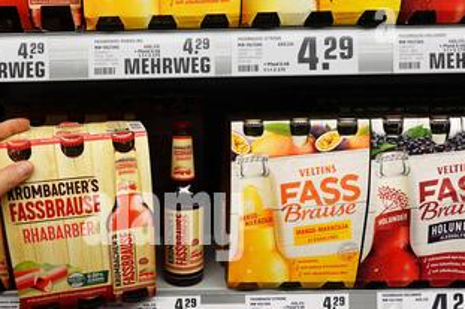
- What's the depth of the single bottle standing in this frame? (Unit: meters) Answer in JSON.
- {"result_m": 1.35}
- Length of the straight line joining the point at (24, 24) and the single bottle standing @ (183, 215)? (Unit: meters) Answer in JSON.
- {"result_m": 0.35}
- The point at (195, 250) and the point at (148, 64): distance? (Unit: meters) Answer in JSON.
- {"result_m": 0.28}
- How far from the camera would you say the point at (148, 64) is? (Unit: meters) Answer in JSON.
- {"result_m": 1.30}
- Looking at this photo, what's the depth of the point at (195, 250)? (Unit: meters) Answer in JSON.
- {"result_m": 1.39}
- Need depth of the point at (441, 153) from the camera. (Unit: meters) Answer in JSON.
- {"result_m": 1.34}
- What's the depth to the point at (24, 24)? (Unit: meters) Answer in JSON.
- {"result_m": 1.33}
